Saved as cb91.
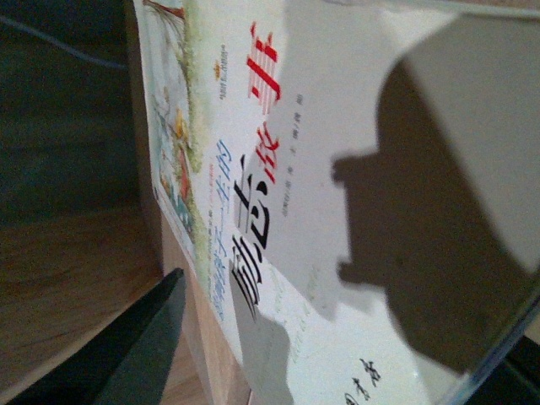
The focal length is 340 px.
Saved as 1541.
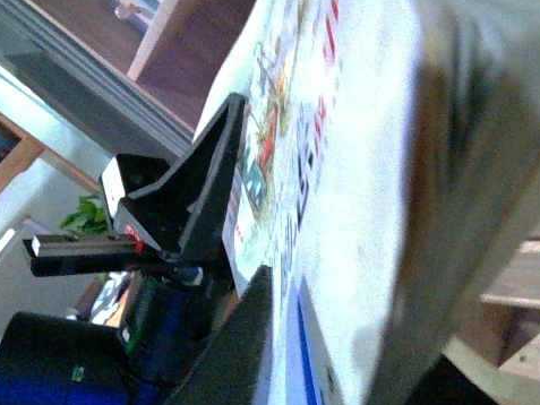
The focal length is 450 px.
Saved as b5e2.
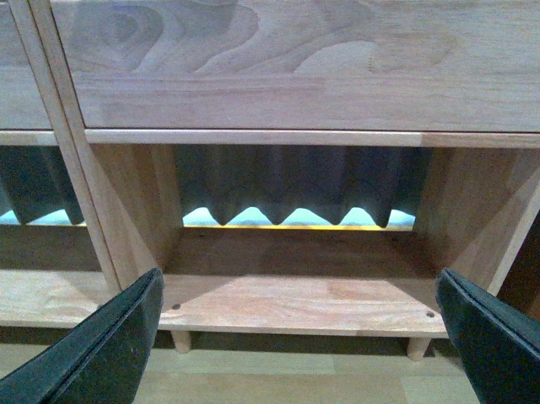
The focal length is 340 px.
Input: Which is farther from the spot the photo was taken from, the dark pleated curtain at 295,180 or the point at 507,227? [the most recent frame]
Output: The dark pleated curtain at 295,180
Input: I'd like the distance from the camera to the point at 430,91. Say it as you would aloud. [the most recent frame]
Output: Thirty-six centimetres
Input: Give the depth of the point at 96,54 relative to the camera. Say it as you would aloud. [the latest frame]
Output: Thirty-six centimetres
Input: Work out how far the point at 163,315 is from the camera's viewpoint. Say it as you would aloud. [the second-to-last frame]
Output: Twenty-four centimetres
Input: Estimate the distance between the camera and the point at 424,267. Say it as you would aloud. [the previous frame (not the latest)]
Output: Seven centimetres
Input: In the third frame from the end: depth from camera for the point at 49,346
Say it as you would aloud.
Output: Twenty-nine centimetres
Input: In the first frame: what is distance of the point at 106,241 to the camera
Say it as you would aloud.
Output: Forty centimetres
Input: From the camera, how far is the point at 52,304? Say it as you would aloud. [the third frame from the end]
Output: Thirty-two centimetres
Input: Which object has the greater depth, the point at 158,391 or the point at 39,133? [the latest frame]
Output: The point at 158,391
